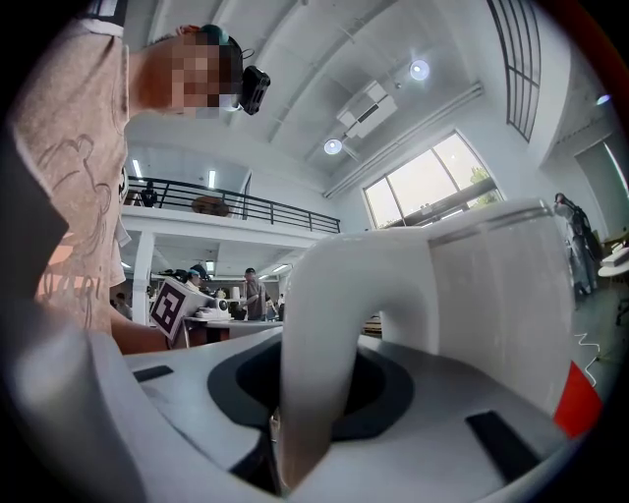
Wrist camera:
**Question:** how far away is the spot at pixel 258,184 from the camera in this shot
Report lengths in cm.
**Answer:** 354.4

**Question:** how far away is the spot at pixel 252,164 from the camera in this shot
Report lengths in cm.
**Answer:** 348.2

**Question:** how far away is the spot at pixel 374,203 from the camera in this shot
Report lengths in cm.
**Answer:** 406.9

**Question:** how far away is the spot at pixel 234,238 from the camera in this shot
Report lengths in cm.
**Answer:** 257.1

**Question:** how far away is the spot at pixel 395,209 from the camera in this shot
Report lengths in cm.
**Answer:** 357.0

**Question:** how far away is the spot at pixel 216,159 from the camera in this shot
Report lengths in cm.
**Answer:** 328.8

